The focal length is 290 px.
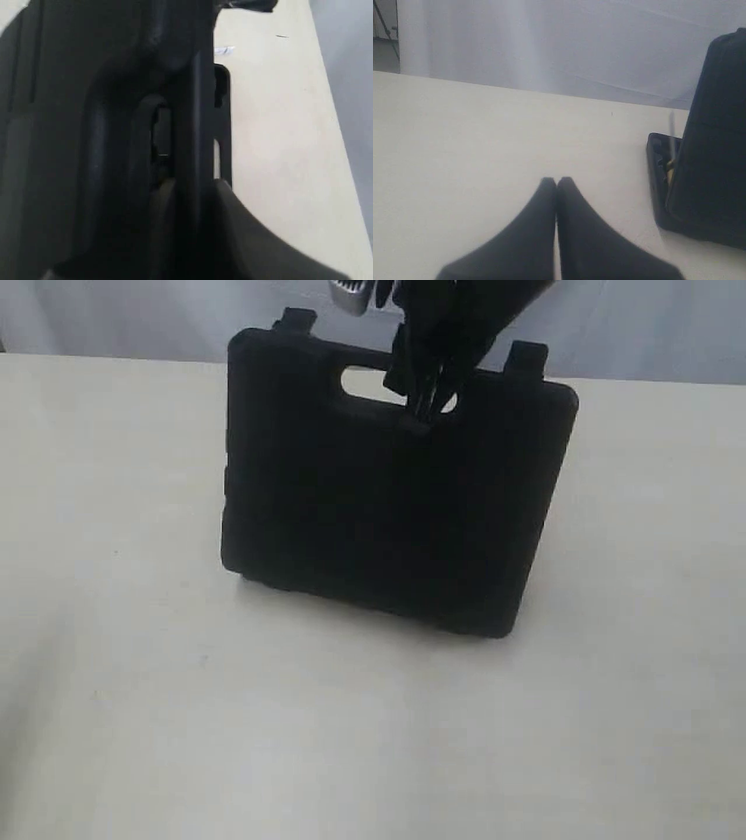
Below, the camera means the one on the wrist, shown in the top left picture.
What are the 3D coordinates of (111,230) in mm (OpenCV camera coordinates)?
(-28, 38, 108)

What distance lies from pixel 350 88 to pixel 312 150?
42.1cm

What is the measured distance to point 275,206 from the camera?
38.1 centimetres

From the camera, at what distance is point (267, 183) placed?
0.38 m

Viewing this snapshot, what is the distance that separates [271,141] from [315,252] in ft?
0.54

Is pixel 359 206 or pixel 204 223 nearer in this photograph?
pixel 204 223

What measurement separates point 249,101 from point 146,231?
13.01 inches

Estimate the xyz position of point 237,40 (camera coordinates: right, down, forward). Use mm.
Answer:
(70, -119, 390)

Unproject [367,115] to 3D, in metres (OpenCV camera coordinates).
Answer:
(0.443, -0.032, 0.710)

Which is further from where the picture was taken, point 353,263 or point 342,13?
point 342,13

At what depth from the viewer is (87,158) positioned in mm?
103

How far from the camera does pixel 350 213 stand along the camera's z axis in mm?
431

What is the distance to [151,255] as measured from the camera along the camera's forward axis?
0.205 feet

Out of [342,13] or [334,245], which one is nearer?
[334,245]

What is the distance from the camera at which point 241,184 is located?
36.5cm

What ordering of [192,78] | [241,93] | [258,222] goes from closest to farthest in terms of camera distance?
[258,222] < [192,78] < [241,93]

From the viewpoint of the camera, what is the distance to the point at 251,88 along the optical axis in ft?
1.28

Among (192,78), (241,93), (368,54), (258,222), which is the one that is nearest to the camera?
(258,222)

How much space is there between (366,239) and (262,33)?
13.48 inches

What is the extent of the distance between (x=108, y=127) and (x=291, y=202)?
0.35 m

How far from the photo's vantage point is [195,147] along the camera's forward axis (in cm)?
10.0

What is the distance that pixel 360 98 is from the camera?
0.72m

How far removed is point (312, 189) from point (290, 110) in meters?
0.12
